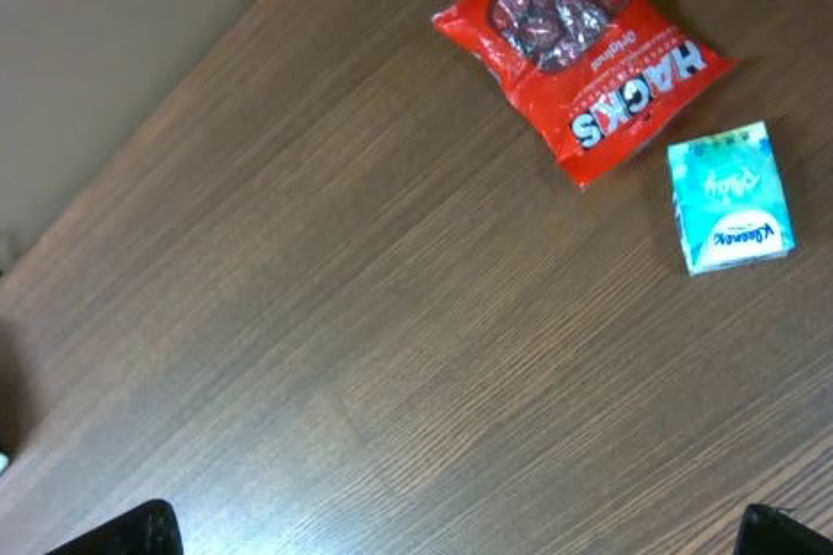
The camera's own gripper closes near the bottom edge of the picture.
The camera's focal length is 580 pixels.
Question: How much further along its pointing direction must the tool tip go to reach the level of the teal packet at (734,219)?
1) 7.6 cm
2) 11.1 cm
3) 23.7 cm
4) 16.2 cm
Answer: 3)

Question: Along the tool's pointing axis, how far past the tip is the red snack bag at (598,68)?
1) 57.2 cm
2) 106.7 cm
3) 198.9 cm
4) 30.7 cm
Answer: 4)

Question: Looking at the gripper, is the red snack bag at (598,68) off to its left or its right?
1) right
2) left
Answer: 1)

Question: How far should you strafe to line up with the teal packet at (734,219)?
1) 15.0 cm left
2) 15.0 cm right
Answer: 2)

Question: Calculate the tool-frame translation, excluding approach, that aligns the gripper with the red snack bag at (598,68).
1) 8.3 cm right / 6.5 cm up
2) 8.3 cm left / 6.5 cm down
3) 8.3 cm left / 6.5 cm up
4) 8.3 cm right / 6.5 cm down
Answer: 1)

